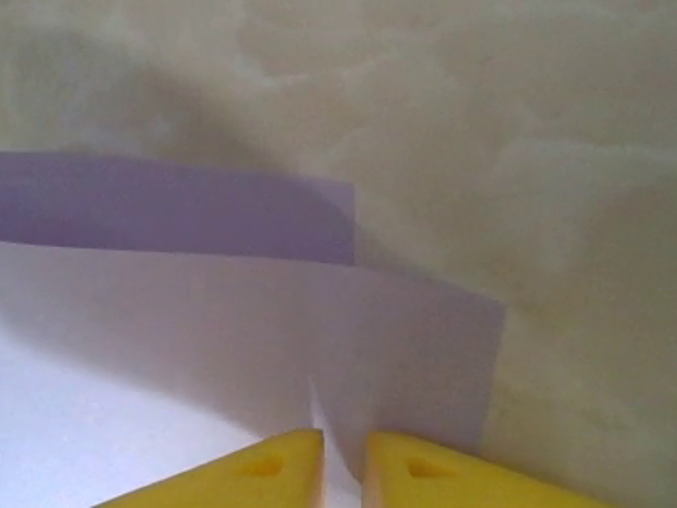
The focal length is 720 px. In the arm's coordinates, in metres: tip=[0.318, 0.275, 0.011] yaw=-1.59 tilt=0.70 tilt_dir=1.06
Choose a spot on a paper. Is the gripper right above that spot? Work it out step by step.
Paper: at (86, 325)
Going straight down, the gripper lands at: (355, 466)
Error right in the picture ≈ -0.043 m
Error up in the picture ≈ 0.013 m
Picture right, in the arm's axes = (cos(yaw), sin(yaw)) = (cos(-1.59), sin(-1.59)) = (-0.019, -1.000)
Picture up, in the arm's axes = (-sin(yaw), cos(yaw)) = (1.000, -0.019)
Move = error right * picture right + error up * picture up = -0.043 * (-0.019, -1.000) + 0.013 * (1.000, -0.019) = (0.014, 0.043) m
Target = tip + move = (0.318, 0.275) + (0.014, 0.043) = (0.332, 0.318) m
Distance to move = sqrt(0.014^2 + 0.043^2) = 0.045 m
Lined up (within 0.02 m)? 0.045 >= 0.02, so no
